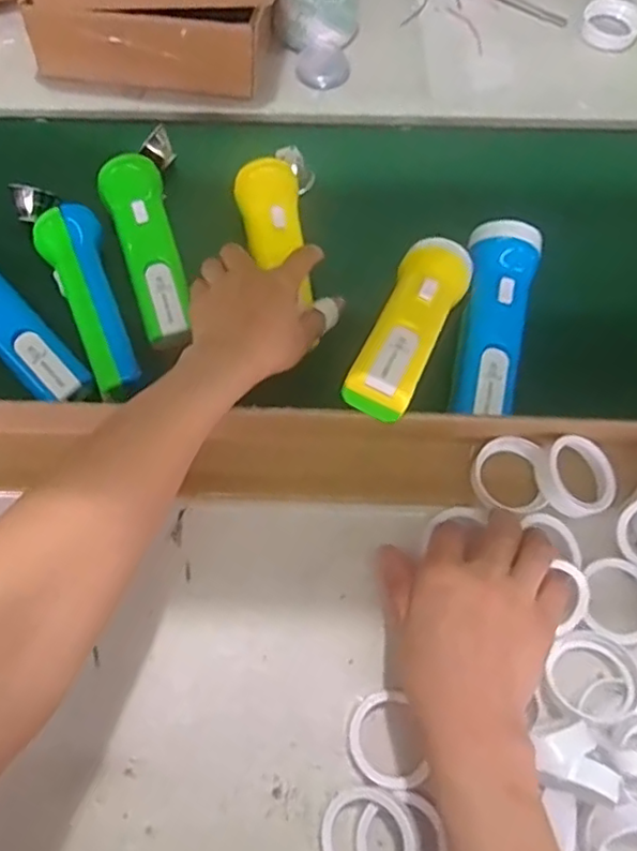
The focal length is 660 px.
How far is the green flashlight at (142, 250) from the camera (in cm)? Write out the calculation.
Edge pixels: (156, 126), (179, 347)
Physical size ≈ 17.7 cm
Size in pixels = sqrt((179 - 156)^2 + (347 - 126)^2) = 222 px
Distance = focal length * physical size / size in pixels = 660 * 17.7 / 222 = 52.6 cm
